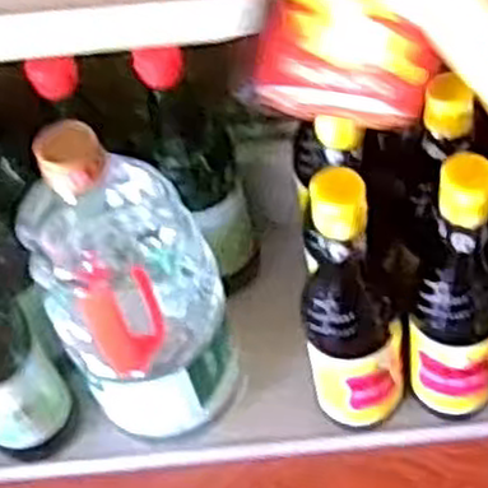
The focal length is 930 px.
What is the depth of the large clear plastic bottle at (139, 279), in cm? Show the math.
Edges: (46, 125), (206, 425)
Actual span ≈ 21.9 cm
Apparent span = sqrt((206 - 46)^2 + (425 - 125)^2) = 340 px
Distance = focal length * actual span / apparent span = 930 * 21.9 / 340 = 59.9 cm
